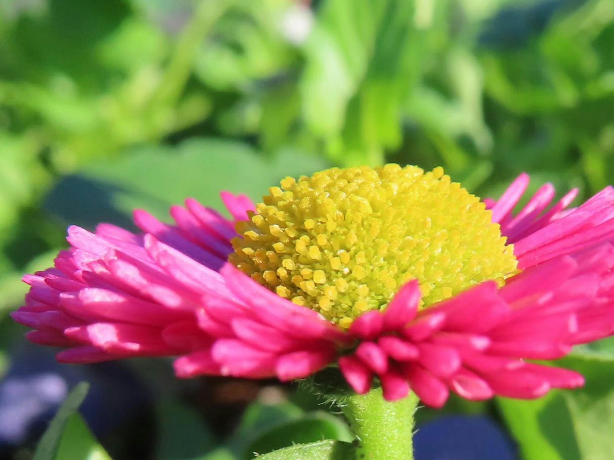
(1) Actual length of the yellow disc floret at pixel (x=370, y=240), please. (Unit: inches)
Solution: Approximately 0.6 in.
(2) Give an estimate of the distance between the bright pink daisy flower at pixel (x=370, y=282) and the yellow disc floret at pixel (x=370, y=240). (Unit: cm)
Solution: About 0.3 cm.
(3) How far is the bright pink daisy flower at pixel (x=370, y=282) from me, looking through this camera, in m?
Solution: Looks like 0.071 m.
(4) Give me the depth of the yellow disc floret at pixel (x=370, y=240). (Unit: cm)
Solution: 7.2 cm.
